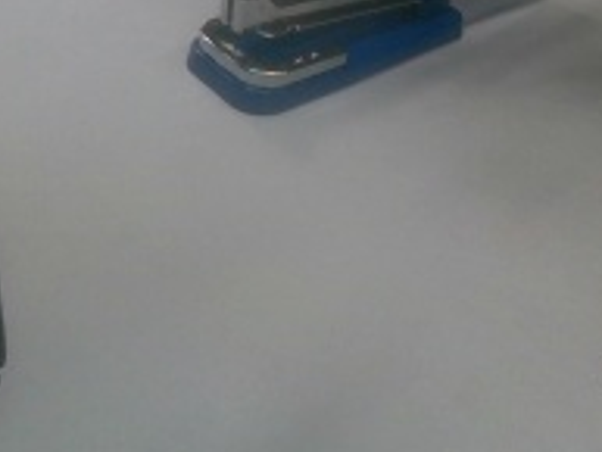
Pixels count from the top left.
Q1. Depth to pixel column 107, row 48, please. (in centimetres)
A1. 29.7

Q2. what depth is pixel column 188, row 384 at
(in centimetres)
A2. 18.0

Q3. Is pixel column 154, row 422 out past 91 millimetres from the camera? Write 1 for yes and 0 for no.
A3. 1

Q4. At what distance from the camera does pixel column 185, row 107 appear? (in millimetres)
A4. 269

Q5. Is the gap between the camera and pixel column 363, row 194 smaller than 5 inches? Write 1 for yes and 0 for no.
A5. 0

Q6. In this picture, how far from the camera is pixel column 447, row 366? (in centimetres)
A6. 19.5

